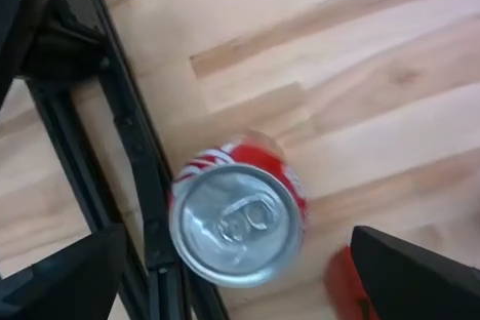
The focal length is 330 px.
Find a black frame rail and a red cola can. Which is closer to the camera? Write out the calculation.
Black frame rail: pixel (157, 294), depth ≈ 20.2 cm
Red cola can: pixel (239, 201), depth ≈ 14.0 cm
Comparison: 14.0 < 20.2
Answer: red cola can
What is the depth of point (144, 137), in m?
0.242
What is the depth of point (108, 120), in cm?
26.2
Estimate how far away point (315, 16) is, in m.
0.229
